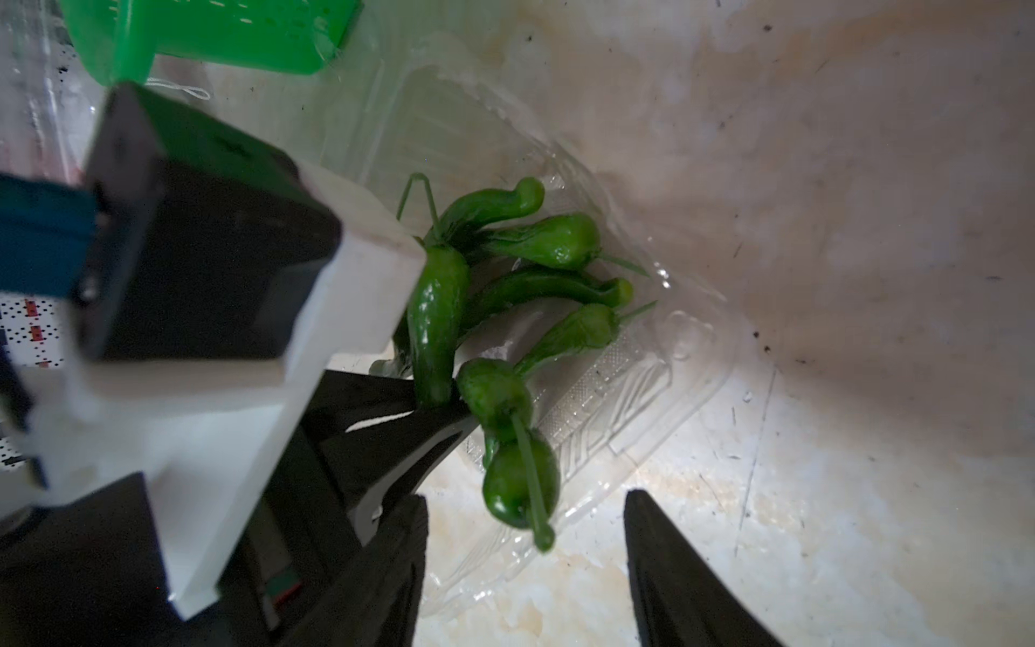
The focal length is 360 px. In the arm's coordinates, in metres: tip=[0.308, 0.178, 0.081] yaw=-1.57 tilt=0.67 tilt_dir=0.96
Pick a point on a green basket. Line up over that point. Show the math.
Green basket: pixel (267, 34)
Where the gripper would land: (615, 430)
Offset right in the picture ≈ -0.167 m
Offset up in the picture ≈ 0.174 m
Picture right, in the arm's axes = (cos(yaw), sin(yaw)) = (cos(-1.57), sin(-1.57)) = (0.001, -1.000)
Picture up, in the arm's axes = (-sin(yaw), cos(yaw)) = (1.000, 0.001)
Move = offset right × picture right + offset up × picture up = -0.167 × (0.001, -1.000) + 0.174 × (1.000, 0.001) = (0.174, 0.167) m
New position = tip + move = (0.308, 0.178) + (0.174, 0.167) = (0.482, 0.345) m
Length of the move = √(0.174² + 0.167²) = 0.241 m
Lined up to begin with (within 0.02 m)? 0.241 ≥ 0.02, so no
